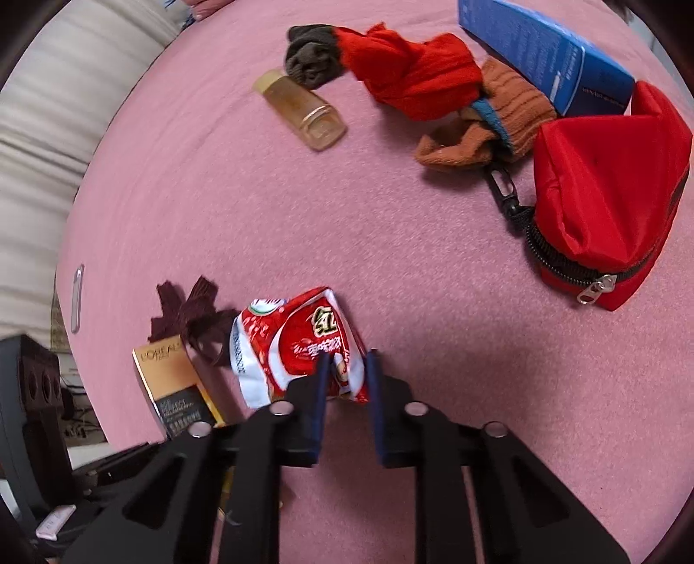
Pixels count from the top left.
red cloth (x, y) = 412,73
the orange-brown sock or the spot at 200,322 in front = The orange-brown sock
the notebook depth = Not in the image
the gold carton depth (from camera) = 0.12 meters
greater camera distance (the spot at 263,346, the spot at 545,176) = The spot at 263,346
